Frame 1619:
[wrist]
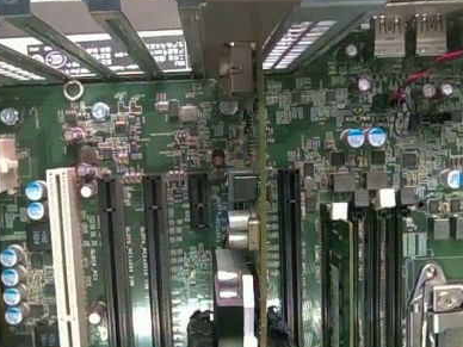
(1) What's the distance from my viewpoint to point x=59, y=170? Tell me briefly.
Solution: Close to 201mm.
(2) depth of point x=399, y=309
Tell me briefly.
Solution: The depth is 223mm.
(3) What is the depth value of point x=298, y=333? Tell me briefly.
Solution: Maybe 220mm.
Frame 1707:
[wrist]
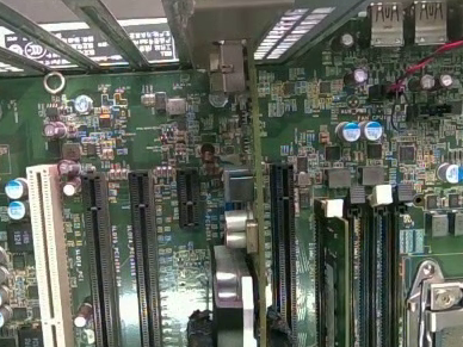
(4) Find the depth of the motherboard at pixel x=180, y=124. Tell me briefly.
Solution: It's roughly 205mm from the lens.
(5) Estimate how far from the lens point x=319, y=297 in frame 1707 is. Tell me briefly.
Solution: That's 214mm.
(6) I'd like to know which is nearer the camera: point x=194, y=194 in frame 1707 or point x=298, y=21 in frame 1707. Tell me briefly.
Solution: That's point x=298, y=21 in frame 1707.
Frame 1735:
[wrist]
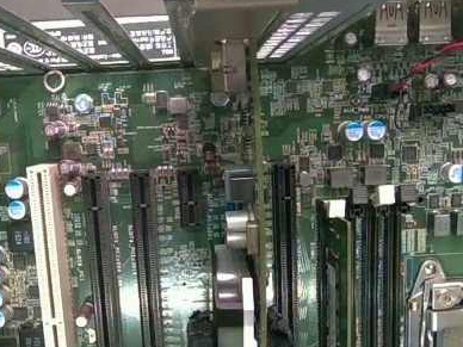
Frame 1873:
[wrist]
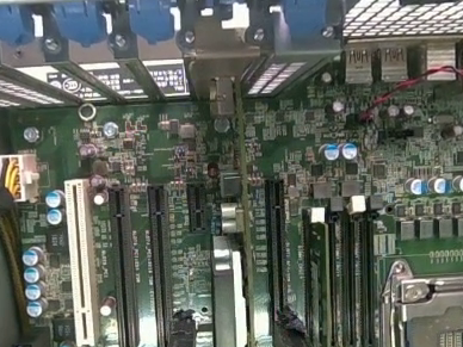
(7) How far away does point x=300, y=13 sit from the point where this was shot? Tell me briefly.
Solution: Looks like 130mm.
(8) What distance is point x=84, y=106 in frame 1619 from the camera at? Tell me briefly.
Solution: Around 212mm.
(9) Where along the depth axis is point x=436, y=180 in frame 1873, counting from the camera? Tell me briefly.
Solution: 249mm, roughly.
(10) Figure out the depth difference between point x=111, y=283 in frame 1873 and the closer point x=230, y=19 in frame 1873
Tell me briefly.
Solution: About 107mm further away.
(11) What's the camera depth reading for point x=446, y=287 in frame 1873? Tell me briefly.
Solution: It's 256mm away.
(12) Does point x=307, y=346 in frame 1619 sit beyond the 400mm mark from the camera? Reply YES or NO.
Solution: NO
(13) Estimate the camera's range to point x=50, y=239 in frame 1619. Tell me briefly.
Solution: Approximately 211mm.
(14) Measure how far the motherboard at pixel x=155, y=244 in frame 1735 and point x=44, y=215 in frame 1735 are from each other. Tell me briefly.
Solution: Best guess: 49mm.
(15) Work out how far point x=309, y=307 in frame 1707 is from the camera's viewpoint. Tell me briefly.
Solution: Depth: 214mm.
